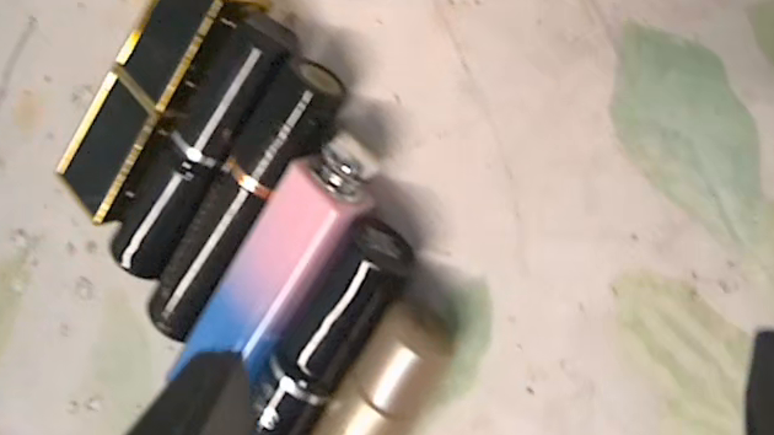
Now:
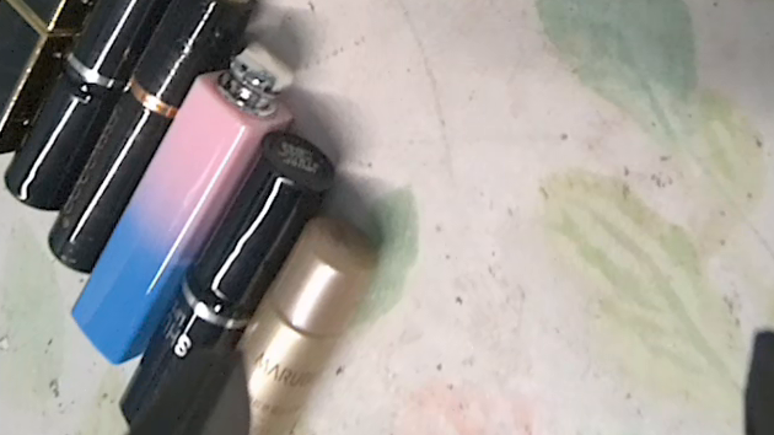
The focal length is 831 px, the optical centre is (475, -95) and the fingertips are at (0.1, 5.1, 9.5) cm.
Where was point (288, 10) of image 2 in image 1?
[375, 101]
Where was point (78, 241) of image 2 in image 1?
[173, 310]
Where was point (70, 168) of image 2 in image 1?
[169, 240]
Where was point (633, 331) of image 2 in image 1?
[699, 433]
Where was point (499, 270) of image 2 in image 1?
[569, 364]
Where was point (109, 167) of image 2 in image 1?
[206, 241]
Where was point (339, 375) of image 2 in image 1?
out of view
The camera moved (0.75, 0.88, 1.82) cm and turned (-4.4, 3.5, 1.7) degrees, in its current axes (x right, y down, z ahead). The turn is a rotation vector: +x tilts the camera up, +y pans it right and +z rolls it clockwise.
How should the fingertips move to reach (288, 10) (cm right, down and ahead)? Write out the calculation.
Match in image 1: (375, 101)
Lens distortion: small
Corrected for the turn = (375, 101) rotated by (4.4, -3.5, -1.7) degrees = (330, 40)
Disparity in x = 330 - 288 = 42 px
Pixels from centre = 330 - 475 = -145 px
Depth = (focal length * move right - pixels from centre * move ahead) / disparity = (831 * 0.75 - (-145) * 1.82) / 42 = (623.25 - (-263.9)) / 42 = 887.15 / 42 = 21.1 cm
Right of the camera: about -4.8 cm
Down from the camera: about 2.5 cm
From the fingertips = (right, down, depth) - fingertips = (-4.8, 2.5, 21.1) - (0.1, 5.1, 9.5) = (-4.9, -2.6, 11.6) cm
Between the fingers? no
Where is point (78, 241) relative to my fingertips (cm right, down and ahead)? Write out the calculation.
Match in image 1: (173, 310)
Lens distortion: small
Corrected for the turn = (173, 310) rotated by (4.4, -3.5, -1.7) degrees = (137, 251)
Disparity in x = 137 - 78 = 59 px
Pixels from centre = 137 - 475 = -338 px
Depth = (focal length * move right - pixels from centre * move ahead) / disparity = (831 * 0.75 - (-338) * 1.82) / 59 = (623.25 - (-615.16)) / 59 = 1238.41 / 59 = 21.0 cm
Right of the camera: about -10.1 cm
Down from the camera: about 7.9 cm
From the fingertips = (right, down, depth) - fingertips = (-10.1, 7.9, 21.0) - (0.1, 5.1, 9.5) = (-10.2, 2.8, 11.5) cm
Between the fingers? no
